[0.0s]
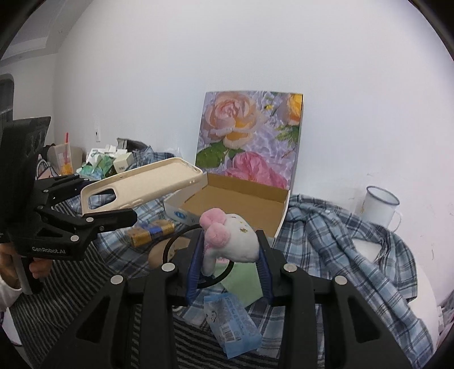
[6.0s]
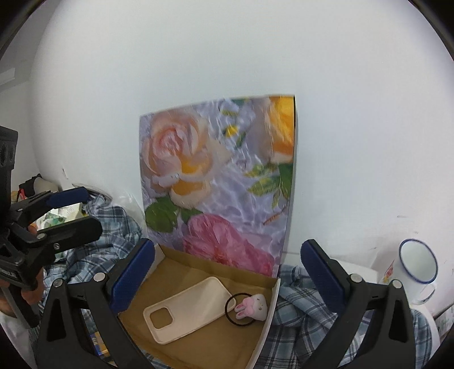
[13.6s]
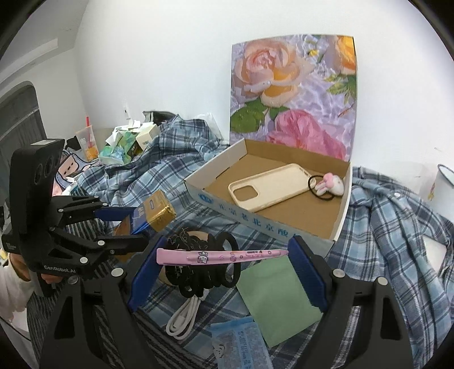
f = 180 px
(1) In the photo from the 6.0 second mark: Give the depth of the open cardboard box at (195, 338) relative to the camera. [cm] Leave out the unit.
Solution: 18.4
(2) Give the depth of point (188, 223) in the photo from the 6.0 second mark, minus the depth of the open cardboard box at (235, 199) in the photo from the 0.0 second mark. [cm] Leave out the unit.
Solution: -12.8
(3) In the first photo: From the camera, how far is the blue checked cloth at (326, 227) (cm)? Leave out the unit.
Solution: 29.5
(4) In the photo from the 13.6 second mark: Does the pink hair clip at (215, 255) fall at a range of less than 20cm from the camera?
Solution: yes
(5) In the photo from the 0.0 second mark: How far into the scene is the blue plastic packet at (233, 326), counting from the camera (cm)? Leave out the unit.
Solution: 13.3
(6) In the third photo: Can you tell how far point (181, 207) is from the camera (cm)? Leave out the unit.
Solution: 29.2
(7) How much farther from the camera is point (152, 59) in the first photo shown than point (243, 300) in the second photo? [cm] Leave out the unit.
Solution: 31.8
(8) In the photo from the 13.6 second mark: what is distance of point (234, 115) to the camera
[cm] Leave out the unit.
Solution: 41.0
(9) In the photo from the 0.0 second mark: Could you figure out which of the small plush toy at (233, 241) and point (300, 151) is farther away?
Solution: point (300, 151)
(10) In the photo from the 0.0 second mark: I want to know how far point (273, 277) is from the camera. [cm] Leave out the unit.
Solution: 7.6
